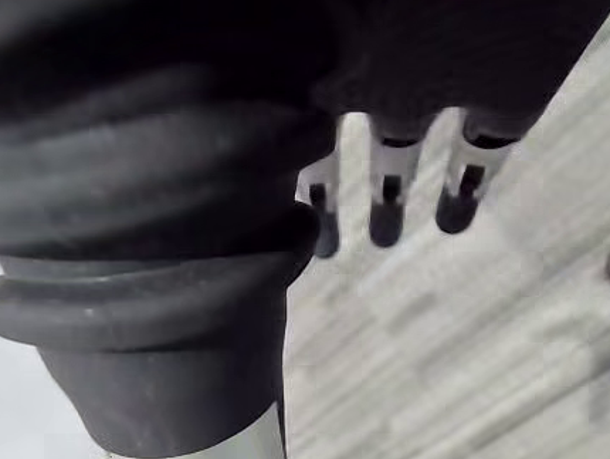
| the surface at (145, 442) distance from lens | 6.9 centimeters |
| distance camera to the surface at (568, 256) | 50.3 centimeters |
| the surface at (553, 178) depth (from camera) | 52.7 centimeters |
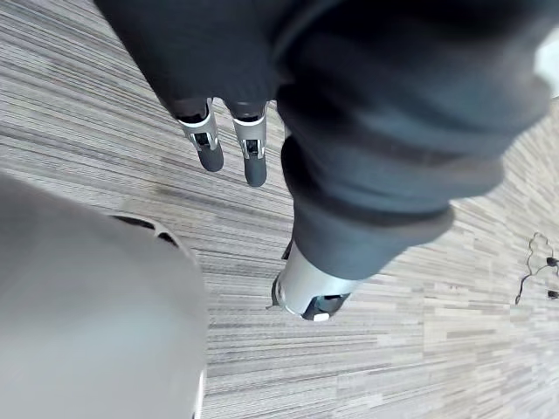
| the surface at (308, 27) distance from lens | 4.9 centimeters |
| distance camera to the surface at (102, 202) | 50.1 centimeters |
| the surface at (506, 373) depth (from camera) | 143.8 centimeters |
